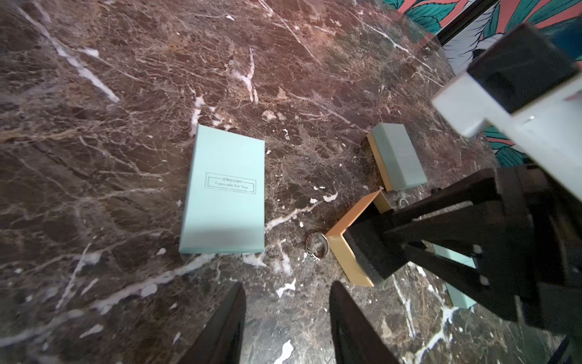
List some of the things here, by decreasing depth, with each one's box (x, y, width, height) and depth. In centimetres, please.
small teal box: [372, 123, 55, 67]; 24.4 cm
silver ring: [306, 232, 23, 29]; 18.8 cm
small teal box: [179, 124, 86, 130]; 13.2 cm

